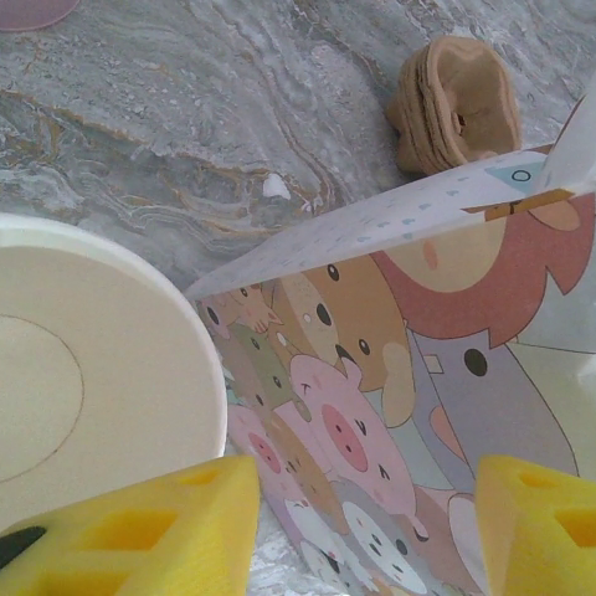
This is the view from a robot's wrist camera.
Sliding the camera sideways to centre the paper bag at column 457, row 317, which way should it move, right or left?

right

Which way, right or left, should you tell someone standing in front of the camera and facing it to turn so the paper bag at column 457, row 317 is straight ahead?

left

Gust hitting the white paper cup at column 90, row 379 on its centre-facing side: would it move left or right in the photo?

left

